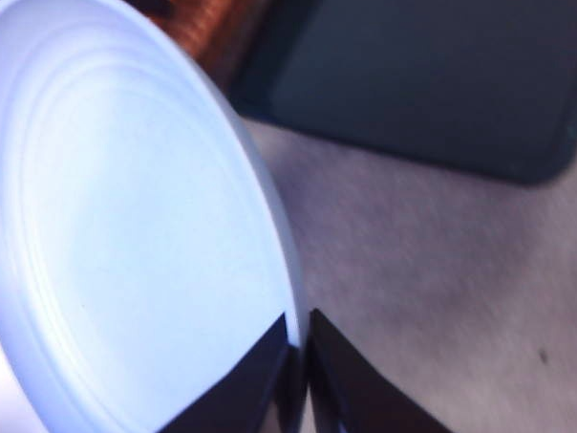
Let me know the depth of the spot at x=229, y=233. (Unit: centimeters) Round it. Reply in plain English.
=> Somewhere near 14 cm.
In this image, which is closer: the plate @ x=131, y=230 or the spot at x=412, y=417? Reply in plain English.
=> The spot at x=412, y=417 sits closer.
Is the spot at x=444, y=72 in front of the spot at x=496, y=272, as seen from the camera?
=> no
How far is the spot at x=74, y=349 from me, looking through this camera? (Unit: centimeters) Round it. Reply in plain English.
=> About 21 cm from the camera.
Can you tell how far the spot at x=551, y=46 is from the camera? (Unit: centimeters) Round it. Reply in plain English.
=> 29 cm, roughly.
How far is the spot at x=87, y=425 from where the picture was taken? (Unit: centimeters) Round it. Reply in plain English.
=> The camera is 20 cm from the spot at x=87, y=425.
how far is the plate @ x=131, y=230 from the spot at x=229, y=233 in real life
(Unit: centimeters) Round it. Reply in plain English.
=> I'd say 6 cm.
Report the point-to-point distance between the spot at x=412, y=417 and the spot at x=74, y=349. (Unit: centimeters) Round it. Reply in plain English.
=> I get 19 cm.
